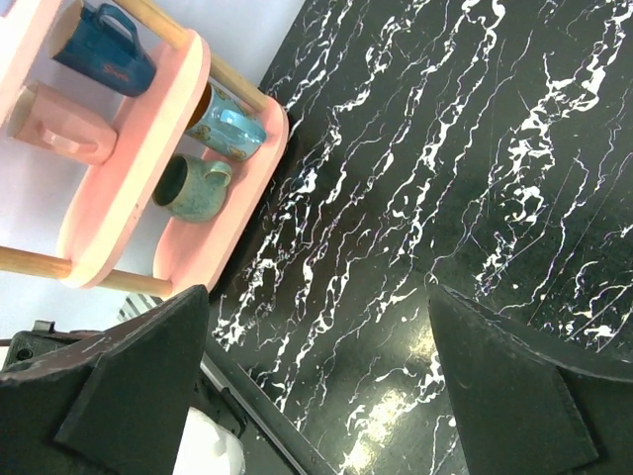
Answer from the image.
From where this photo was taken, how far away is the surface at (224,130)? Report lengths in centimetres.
56.7 cm
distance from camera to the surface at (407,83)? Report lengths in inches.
21.3 in
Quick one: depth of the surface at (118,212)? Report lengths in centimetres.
50.3 cm
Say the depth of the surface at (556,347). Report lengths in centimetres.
8.4 cm
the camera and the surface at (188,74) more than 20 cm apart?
Yes
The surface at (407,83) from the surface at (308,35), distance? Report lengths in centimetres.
25.6 cm
